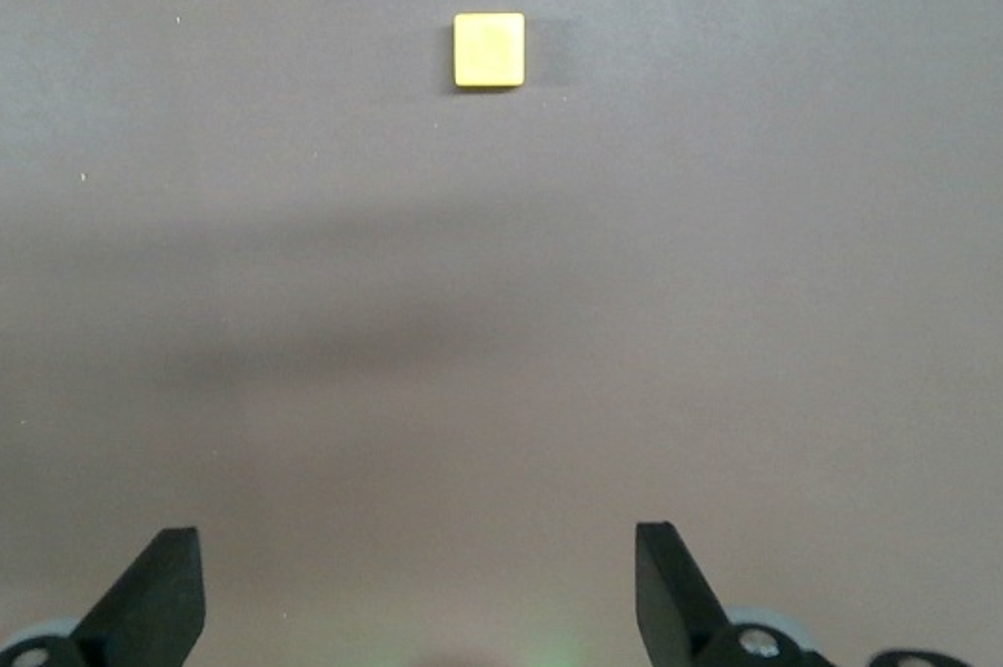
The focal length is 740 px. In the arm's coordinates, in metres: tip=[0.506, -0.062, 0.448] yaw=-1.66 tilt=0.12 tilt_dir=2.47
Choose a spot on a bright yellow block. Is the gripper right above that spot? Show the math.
Bright yellow block: at (491, 56)
Going straight down, the gripper lands at: (486, 220)
Offset right in the image: about 0.006 m
Offset up in the image: about 0.128 m
Image right, in the arm's axes = (cos(yaw), sin(yaw)) = (cos(-1.66), sin(-1.66)) = (-0.089, -0.996)
Image up, in the arm's axes = (-sin(yaw), cos(yaw)) = (0.996, -0.089)
Move = offset right * image right + offset up * image up = 0.006 * (-0.089, -0.996) + 0.128 * (0.996, -0.089) = (0.127, -0.017) m
New position = tip + move = (0.506, -0.062) + (0.127, -0.017) = (0.633, -0.079) m
Distance to move = sqrt(0.127^2 + (-0.017)^2) = 0.128 m
Lined up (within 0.02 m)? 0.128 >= 0.02, so no
